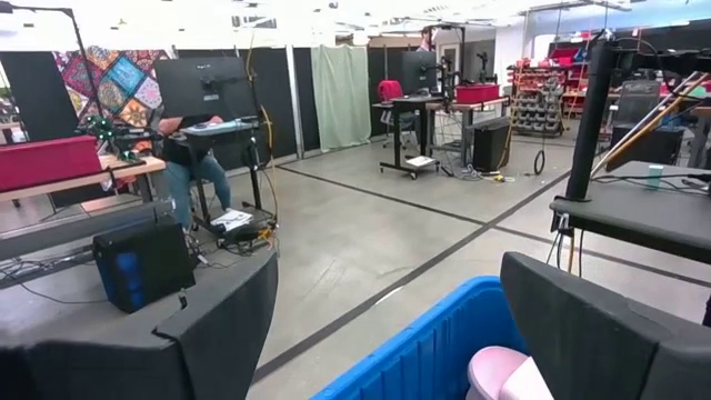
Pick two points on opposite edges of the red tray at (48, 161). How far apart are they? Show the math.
Real size ~ 23.3 cm
Edges: (45, 141), (51, 182)
Apparent size = sqrt((51 - 45)**2 + (182 - 141)**2) = 41 px
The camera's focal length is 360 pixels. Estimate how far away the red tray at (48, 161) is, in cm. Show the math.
Distance from the camera = focal length * real size / apparent size = 360 * 23.3 / 41 = 204.6 cm
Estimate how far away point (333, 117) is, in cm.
592.4
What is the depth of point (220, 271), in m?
2.69
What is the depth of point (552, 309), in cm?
8.2
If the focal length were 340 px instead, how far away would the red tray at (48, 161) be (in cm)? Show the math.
Distance from the camera = focal length * real size / apparent size = 340 * 23.3 / 41 = 193.2 cm
